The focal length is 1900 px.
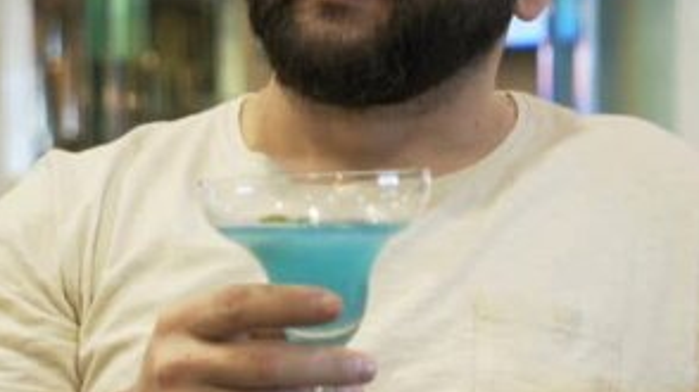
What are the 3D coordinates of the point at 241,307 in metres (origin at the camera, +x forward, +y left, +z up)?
(1.13, 0.06, -0.07)

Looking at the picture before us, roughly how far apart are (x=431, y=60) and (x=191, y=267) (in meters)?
0.28

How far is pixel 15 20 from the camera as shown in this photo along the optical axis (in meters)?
12.0

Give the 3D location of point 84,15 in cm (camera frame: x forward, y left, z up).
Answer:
(715, 100, 68)

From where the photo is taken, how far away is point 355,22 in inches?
64.7

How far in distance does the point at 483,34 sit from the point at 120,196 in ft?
1.20

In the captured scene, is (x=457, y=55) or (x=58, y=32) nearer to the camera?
(x=457, y=55)

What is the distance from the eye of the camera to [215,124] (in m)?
1.83

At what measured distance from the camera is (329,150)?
5.83 ft

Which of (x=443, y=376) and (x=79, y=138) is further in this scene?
(x=79, y=138)

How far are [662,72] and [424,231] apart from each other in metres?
5.74

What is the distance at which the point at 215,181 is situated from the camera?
4.09ft

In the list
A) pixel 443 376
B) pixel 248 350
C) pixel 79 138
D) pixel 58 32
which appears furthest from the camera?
pixel 58 32

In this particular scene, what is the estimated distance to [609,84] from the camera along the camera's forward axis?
7.00m

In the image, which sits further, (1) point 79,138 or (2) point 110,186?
(1) point 79,138

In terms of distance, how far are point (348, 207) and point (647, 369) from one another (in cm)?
55

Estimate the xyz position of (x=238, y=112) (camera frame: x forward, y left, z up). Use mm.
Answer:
(1846, 108, 81)

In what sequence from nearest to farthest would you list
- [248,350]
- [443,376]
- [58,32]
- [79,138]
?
[248,350] → [443,376] → [79,138] → [58,32]

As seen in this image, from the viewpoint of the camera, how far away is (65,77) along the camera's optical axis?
1154 centimetres

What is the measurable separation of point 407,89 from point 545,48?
4647 millimetres

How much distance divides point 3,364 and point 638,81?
18.8ft

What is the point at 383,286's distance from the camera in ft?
5.41

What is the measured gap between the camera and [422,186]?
1263 millimetres
